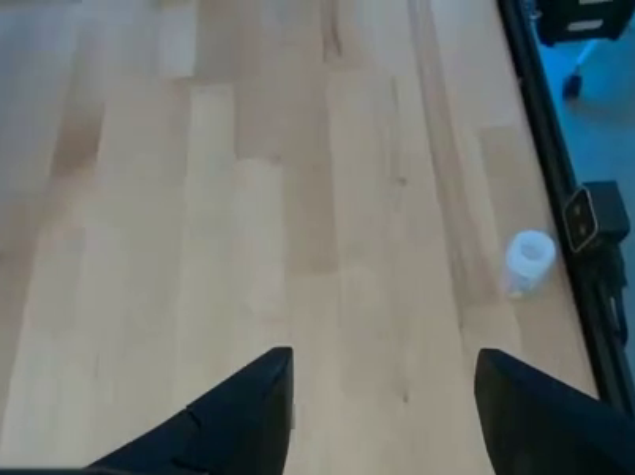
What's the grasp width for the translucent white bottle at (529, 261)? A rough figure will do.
About 3cm.

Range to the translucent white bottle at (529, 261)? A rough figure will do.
About 37cm.

